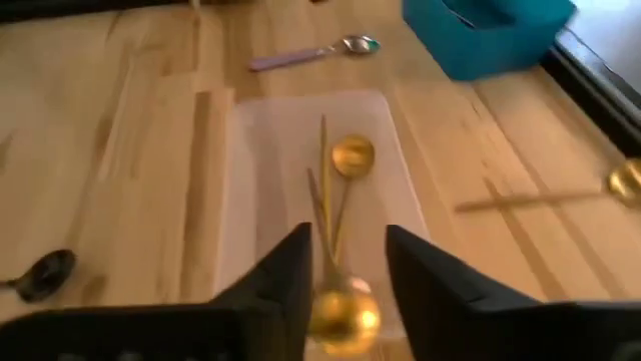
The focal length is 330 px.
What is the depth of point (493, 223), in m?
0.270
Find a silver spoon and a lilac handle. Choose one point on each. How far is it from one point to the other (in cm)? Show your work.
Silver spoon: pixel (355, 44), depth ≈ 41.4 cm
Lilac handle: pixel (265, 63), depth ≈ 39.9 cm
Gap in the image plane ≈ 11.5 cm
Depth gap = 41.4 − 39.9 = 1.5 cm
Straight-line distance = √(gap in the image plane² + depth gap²) = √(11.5² + 1.5²) = 11.6 cm
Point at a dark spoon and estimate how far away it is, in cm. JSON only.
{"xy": [41, 281], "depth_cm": 24.3}
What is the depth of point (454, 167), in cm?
30.4
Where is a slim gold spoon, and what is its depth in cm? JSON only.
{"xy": [622, 185], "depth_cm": 27.8}
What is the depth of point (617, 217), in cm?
26.9
